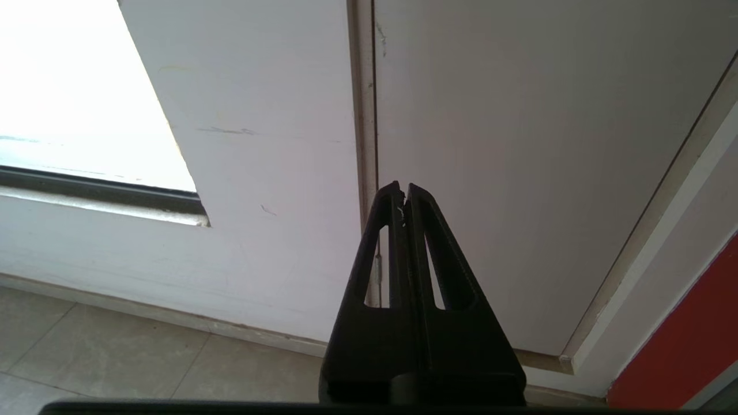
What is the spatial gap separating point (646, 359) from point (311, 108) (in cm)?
86.8

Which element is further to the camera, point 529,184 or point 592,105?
point 529,184

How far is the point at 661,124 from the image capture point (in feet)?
1.86

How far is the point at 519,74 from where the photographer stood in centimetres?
56.8

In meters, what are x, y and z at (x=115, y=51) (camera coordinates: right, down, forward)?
(-0.509, -0.321, 0.748)

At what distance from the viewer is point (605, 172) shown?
2.092 feet

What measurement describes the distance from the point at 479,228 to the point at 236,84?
0.54m

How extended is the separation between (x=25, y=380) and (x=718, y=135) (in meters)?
1.87

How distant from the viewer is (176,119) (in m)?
0.73

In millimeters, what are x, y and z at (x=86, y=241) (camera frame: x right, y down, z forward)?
(-857, 90, 1129)

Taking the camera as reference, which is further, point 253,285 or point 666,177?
point 253,285

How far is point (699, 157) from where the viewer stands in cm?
57.9

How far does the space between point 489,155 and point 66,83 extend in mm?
925

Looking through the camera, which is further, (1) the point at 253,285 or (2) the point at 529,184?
(1) the point at 253,285

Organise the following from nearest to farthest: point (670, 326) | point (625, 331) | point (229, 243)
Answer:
point (670, 326) < point (625, 331) < point (229, 243)

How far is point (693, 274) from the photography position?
67.9cm

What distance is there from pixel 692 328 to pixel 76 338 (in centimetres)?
175.0

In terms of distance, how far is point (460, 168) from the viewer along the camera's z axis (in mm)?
699

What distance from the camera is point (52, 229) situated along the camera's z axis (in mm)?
1134

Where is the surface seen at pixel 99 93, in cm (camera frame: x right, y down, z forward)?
(-60.3, -26.3, 83.3)

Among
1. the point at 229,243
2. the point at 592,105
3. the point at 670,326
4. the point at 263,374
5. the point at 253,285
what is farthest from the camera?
the point at 263,374

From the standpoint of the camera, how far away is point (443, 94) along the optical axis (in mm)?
616

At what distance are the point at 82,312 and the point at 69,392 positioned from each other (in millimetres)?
343
